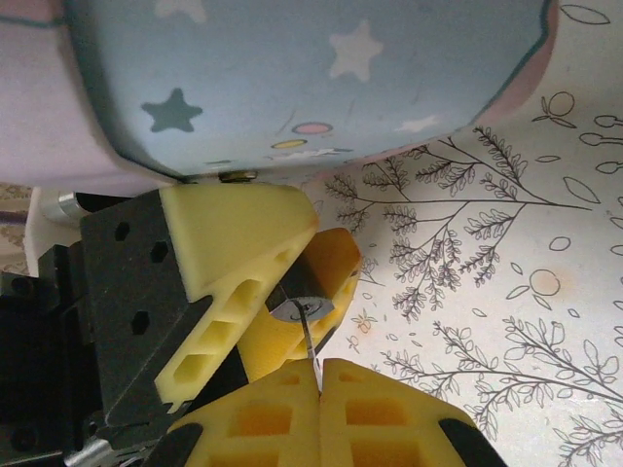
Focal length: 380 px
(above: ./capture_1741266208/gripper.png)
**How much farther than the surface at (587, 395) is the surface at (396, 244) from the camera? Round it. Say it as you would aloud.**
Five centimetres.

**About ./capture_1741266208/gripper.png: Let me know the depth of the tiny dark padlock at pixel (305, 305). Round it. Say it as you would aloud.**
Eleven centimetres.

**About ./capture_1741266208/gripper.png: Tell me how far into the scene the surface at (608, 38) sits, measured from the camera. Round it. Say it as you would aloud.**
Ten centimetres.

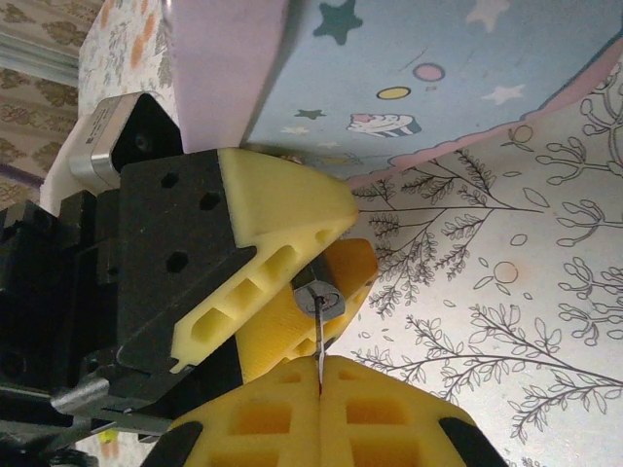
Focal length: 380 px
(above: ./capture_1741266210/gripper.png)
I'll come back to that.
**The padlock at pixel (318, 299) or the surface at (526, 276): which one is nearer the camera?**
The padlock at pixel (318, 299).

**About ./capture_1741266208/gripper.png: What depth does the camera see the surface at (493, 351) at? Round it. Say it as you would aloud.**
Fourteen centimetres.

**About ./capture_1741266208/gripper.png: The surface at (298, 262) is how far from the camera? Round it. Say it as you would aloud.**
Twelve centimetres.

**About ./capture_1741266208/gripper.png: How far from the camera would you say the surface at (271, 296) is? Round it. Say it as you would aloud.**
Eleven centimetres.

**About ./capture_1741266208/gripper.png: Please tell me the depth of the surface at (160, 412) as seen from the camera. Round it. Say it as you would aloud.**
Ten centimetres.

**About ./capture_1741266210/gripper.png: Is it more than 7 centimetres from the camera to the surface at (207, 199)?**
Yep.

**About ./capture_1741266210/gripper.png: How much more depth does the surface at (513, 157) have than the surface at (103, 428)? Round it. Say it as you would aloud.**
Five centimetres.

